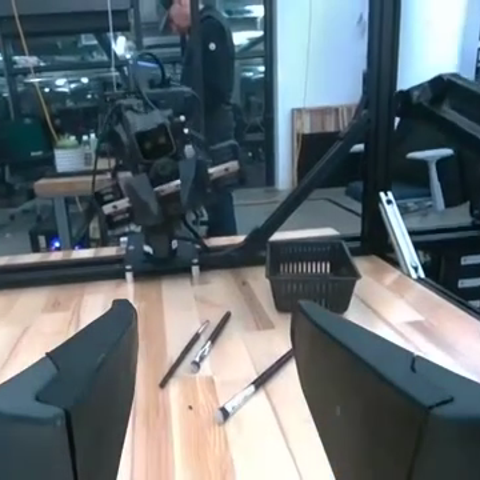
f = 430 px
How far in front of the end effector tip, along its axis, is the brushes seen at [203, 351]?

311 mm

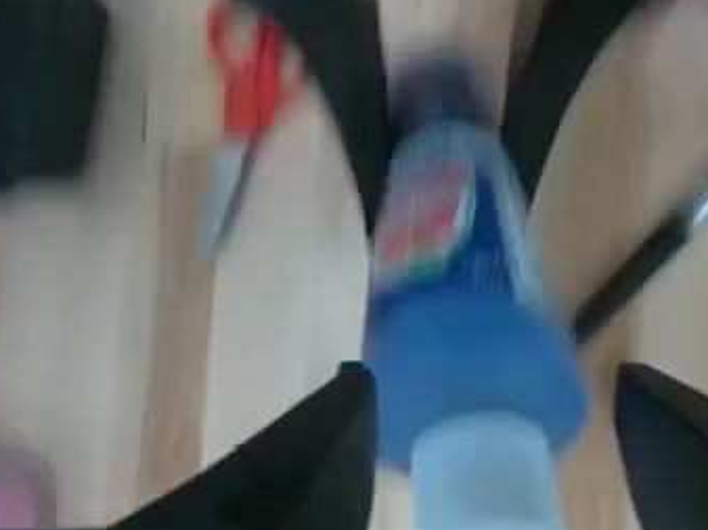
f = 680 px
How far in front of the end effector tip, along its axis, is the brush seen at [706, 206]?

147 mm

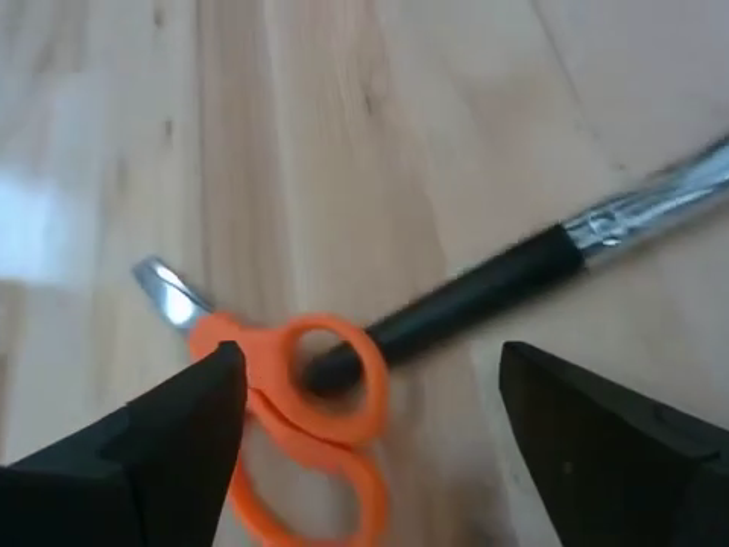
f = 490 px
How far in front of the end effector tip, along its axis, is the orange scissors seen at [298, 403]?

8 mm

